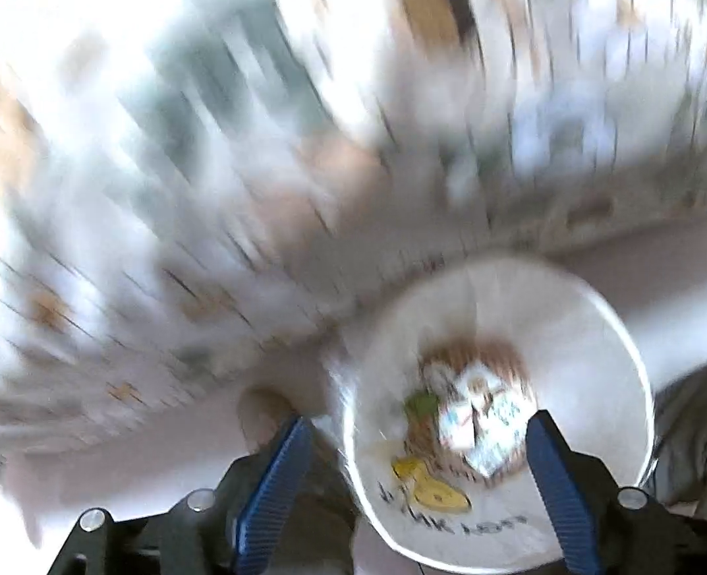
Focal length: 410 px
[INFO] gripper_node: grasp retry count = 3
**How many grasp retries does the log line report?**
3 retries

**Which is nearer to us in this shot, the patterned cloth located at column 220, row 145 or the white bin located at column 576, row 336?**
the patterned cloth

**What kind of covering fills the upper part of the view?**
A pale patterned cloth

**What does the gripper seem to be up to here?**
It seems to be reaching over a round container, perhaps to drop something in or pick something out.

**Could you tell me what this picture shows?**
A blurry view past two dark gripper fingers with blue pads shows a round, pale container with a few small things inside, next to a patterned cloth.

